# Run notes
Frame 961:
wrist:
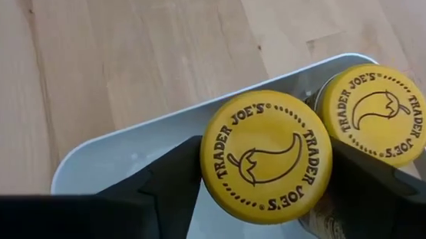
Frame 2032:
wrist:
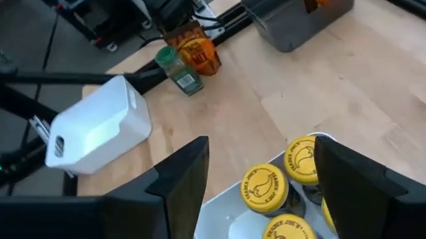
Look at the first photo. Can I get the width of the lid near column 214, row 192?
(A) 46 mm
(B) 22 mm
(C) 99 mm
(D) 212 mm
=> A
